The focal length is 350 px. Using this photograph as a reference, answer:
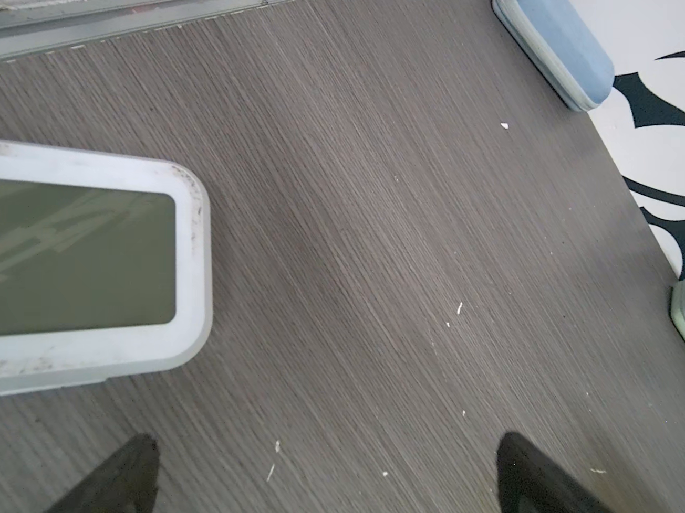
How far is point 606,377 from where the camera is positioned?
0.352 metres

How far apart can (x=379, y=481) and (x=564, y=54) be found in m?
0.451

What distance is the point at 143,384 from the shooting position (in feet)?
0.479

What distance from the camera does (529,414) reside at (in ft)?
0.920

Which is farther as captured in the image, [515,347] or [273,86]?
[515,347]

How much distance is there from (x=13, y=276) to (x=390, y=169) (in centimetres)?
22.5

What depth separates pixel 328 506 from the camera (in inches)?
7.00

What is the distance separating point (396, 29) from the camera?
1.035 feet

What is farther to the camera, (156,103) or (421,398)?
(421,398)

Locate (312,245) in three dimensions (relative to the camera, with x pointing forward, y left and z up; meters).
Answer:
(0.213, 0.019, 0.006)

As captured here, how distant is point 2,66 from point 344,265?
19.2 cm

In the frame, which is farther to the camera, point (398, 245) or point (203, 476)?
point (398, 245)

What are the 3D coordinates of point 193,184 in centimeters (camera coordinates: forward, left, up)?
(13.4, 5.9, 2.6)

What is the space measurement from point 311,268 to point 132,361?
11.4 centimetres

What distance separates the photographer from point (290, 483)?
171 millimetres

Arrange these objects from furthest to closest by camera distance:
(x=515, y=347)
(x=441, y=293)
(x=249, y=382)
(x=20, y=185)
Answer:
1. (x=515, y=347)
2. (x=441, y=293)
3. (x=249, y=382)
4. (x=20, y=185)

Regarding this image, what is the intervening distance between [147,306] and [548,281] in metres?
0.339

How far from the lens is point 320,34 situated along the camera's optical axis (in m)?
0.264

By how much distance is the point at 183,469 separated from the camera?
0.481 ft

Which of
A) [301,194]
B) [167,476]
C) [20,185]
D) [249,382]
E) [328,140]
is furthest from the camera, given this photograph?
[328,140]

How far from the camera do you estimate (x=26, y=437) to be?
0.121 meters

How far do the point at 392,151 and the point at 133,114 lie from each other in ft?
0.573

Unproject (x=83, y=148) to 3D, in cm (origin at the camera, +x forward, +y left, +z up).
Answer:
(15.9, 12.4, 4.8)
